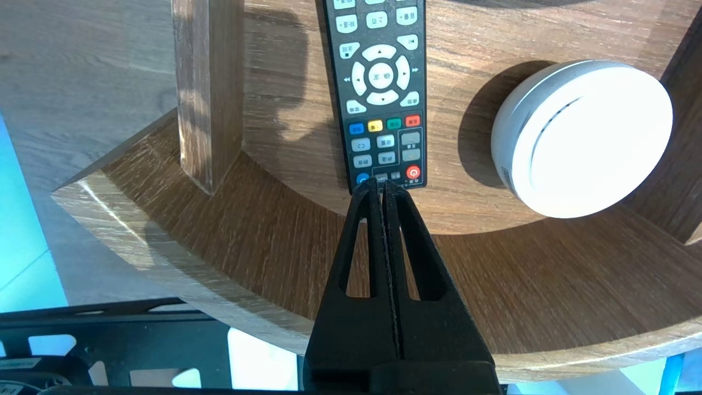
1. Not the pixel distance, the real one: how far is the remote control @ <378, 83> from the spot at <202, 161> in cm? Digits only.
9.5
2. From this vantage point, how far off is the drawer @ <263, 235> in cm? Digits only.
17.4
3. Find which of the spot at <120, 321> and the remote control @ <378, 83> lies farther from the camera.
spot at <120, 321>
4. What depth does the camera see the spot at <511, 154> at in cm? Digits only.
17.4
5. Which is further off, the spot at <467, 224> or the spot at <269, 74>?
spot at <467, 224>
